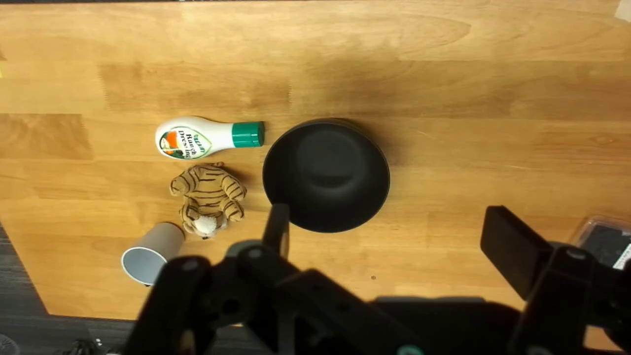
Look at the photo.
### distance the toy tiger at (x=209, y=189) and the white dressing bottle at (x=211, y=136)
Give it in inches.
Around 3 in.

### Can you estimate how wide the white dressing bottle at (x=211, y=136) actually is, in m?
Around 0.05 m.

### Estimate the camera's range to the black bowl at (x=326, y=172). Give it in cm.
Around 54 cm.

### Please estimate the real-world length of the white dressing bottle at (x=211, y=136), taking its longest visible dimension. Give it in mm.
Around 150 mm.

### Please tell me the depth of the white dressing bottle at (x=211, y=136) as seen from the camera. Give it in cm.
Around 50 cm.

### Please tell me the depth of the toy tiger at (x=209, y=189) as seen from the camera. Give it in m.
Around 0.52 m.

